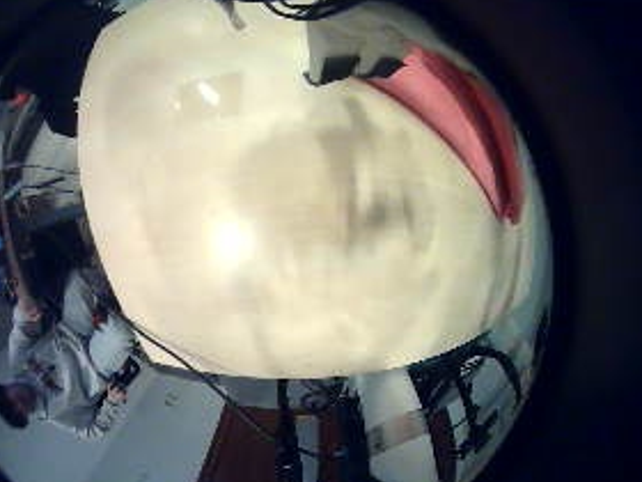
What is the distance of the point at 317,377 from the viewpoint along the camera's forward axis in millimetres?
210

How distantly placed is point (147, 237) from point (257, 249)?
126 mm

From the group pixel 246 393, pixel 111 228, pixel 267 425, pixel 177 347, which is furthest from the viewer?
pixel 267 425

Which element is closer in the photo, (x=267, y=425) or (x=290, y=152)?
(x=290, y=152)

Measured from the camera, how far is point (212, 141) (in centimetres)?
11.9

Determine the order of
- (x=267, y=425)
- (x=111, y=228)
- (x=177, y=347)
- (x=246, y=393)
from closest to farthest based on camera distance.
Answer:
(x=111, y=228) → (x=177, y=347) → (x=246, y=393) → (x=267, y=425)

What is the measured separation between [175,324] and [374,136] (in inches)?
12.12

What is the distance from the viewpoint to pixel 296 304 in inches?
6.71

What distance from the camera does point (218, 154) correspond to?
0.123 meters

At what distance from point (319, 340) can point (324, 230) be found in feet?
0.423

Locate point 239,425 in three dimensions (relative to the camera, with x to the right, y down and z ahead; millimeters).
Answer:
(-439, 1390, 729)

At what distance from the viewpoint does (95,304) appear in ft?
0.913

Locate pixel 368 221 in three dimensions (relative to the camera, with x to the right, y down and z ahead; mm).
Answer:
(43, -18, 164)

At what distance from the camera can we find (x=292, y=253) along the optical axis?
0.513ft

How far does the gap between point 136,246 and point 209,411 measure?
1599mm

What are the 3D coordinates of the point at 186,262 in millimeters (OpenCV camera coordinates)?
(-133, 19, 135)

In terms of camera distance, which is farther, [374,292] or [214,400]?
[214,400]

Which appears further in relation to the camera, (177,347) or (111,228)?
(177,347)

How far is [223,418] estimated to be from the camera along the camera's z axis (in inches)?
28.60

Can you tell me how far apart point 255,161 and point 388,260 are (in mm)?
152

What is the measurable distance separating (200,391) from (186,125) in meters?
1.826

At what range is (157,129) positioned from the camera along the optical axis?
100 mm

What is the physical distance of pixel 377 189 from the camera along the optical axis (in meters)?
0.159
